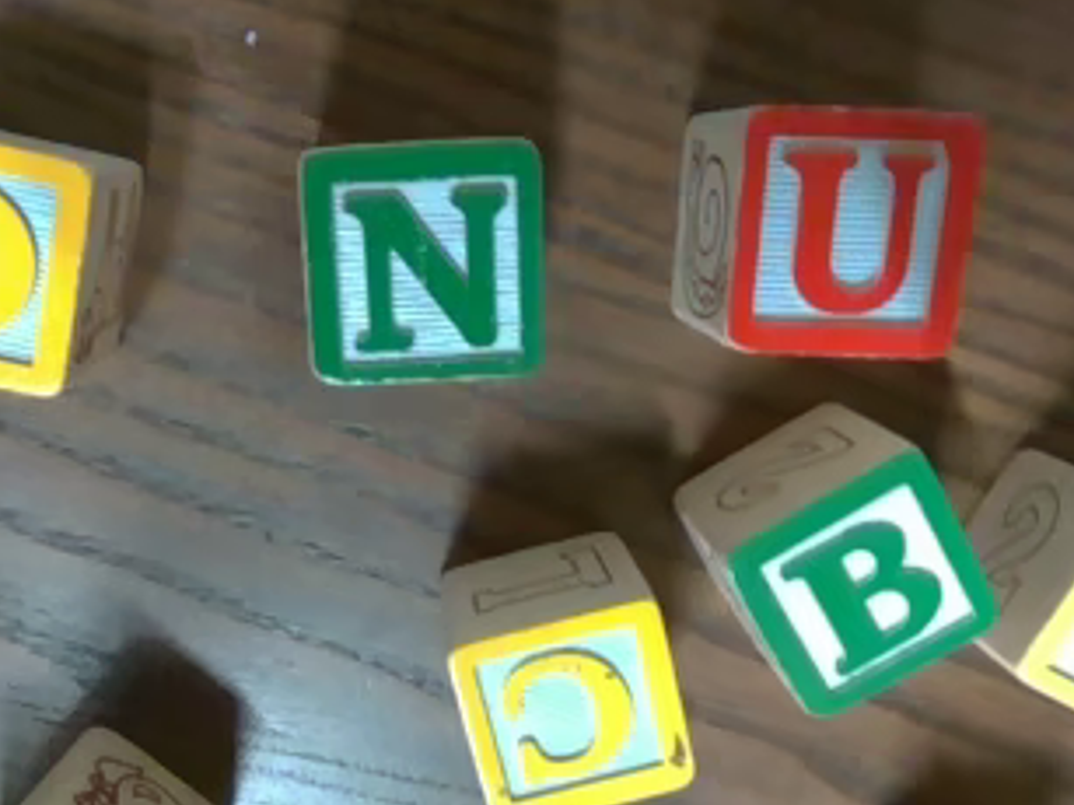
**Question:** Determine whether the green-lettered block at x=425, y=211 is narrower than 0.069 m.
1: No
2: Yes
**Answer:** 2: Yes

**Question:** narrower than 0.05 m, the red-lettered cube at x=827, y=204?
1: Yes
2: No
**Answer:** 1: Yes

